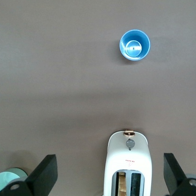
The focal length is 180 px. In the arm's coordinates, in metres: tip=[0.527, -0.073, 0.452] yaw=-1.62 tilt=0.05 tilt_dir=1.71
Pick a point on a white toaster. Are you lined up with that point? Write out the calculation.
White toaster: pixel (128, 170)
Spot straight below the gripper: (124, 91)
Gap right in the picture ≈ 0.012 m
Gap up in the picture ≈ -0.193 m
Picture right, in the arm's axes = (cos(yaw), sin(yaw)) = (cos(-1.62), sin(-1.62)) = (-0.049, -0.999)
Picture up, in the arm's axes = (-sin(yaw), cos(yaw)) = (0.999, -0.049)
Move = gap right * picture right + gap up * picture up = 0.012 * (-0.049, -0.999) + (-0.193) * (0.999, -0.049) = (-0.193, -0.003) m
New position = tip + move = (0.527, -0.073) + (-0.193, -0.003) = (0.334, -0.076) m
Distance to move = sqrt((-0.193)^2 + (-0.003)^2) = 0.193 m
Lined up (within 0.02 m)? 0.193 >= 0.02, so no
